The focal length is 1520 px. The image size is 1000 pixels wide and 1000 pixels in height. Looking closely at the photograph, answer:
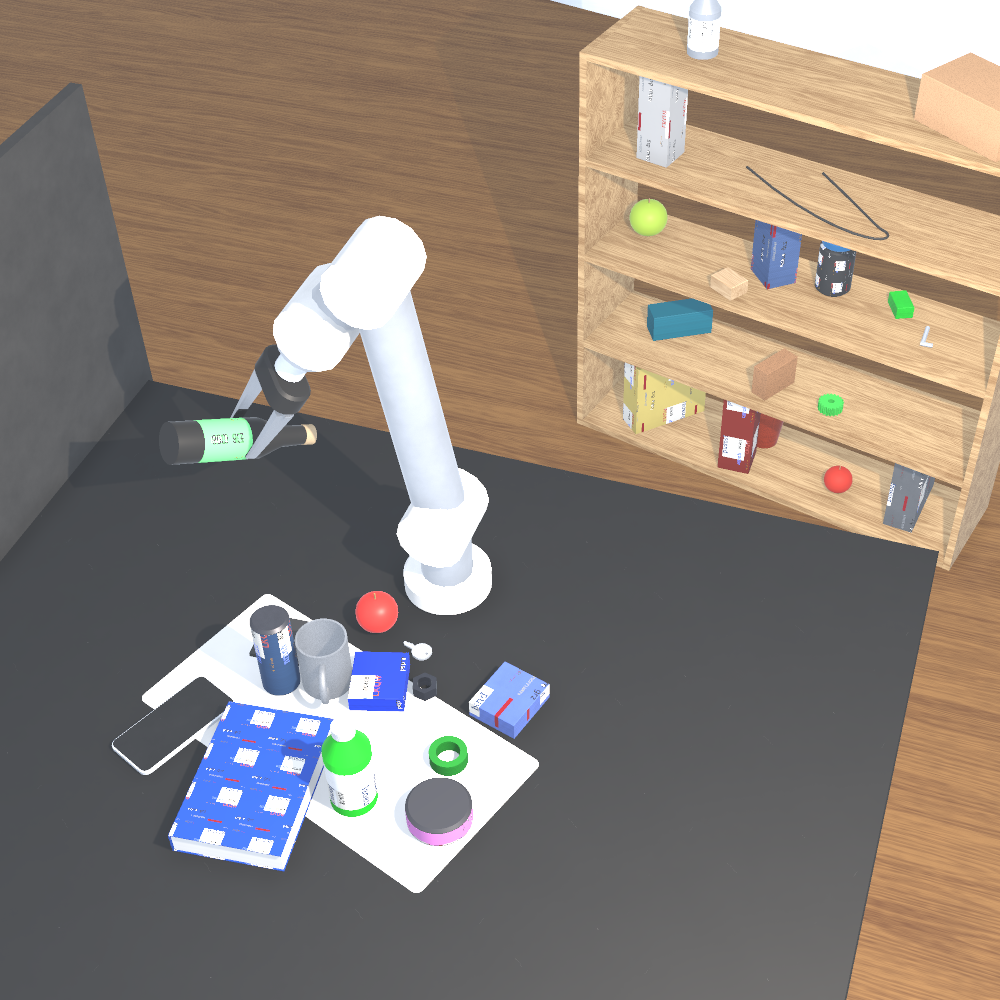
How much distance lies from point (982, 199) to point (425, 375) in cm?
265.9

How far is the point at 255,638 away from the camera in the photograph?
79.18 inches

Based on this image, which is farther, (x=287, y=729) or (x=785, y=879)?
(x=287, y=729)

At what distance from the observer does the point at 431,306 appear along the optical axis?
383.7 cm

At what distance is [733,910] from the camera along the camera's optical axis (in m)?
1.83

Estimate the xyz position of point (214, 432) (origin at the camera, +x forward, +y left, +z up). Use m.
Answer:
(2.114, 0.398, 0.094)

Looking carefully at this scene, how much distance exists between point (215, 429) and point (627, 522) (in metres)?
0.64

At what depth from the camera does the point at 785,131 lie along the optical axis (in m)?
4.40

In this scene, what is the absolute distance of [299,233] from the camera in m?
4.09

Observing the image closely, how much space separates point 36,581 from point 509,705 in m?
0.76

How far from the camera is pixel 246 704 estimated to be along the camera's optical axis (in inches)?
80.11

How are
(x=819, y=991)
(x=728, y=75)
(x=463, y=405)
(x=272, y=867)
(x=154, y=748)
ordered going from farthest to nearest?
(x=463, y=405) > (x=728, y=75) > (x=154, y=748) > (x=272, y=867) > (x=819, y=991)

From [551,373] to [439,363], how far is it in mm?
274

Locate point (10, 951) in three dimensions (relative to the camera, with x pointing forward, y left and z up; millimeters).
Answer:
(1816, 585, -540)

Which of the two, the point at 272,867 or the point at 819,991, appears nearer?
the point at 819,991

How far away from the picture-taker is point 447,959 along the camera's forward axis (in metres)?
1.79

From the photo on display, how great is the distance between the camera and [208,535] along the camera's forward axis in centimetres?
232.0
